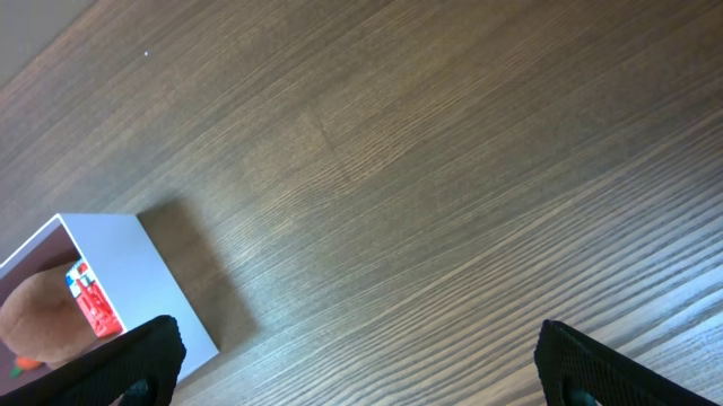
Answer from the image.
Along the approach vector, what's the offset from the TCP to the brown plush?
19.9 cm.

Side offset from my fingertips to the brown plush?
Left by 30.8 cm.

